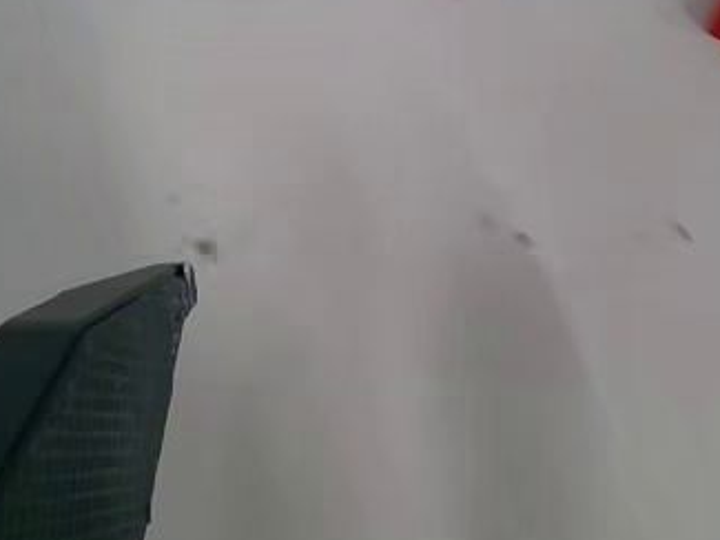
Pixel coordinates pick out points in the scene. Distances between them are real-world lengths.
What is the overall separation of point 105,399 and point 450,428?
0.084 metres

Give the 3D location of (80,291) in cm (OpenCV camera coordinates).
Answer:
(-2.7, 0.2, 9.1)

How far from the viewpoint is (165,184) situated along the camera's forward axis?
0.181 m

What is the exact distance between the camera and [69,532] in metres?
0.074

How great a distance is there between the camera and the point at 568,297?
6.68 inches

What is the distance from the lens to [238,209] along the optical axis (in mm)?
178

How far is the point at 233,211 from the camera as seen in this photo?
0.584ft

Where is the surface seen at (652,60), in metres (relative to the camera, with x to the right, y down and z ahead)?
(0.071, -0.051, 0.205)

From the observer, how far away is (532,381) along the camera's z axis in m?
0.160

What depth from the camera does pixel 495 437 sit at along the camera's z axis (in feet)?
0.504

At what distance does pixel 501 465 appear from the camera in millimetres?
151

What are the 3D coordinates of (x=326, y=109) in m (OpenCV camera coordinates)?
(-0.007, -0.036, 0.194)

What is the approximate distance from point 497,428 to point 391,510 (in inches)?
0.94

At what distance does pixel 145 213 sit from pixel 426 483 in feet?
0.251

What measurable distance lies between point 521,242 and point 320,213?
0.041m

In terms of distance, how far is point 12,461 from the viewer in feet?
0.216

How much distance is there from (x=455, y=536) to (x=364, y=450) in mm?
21
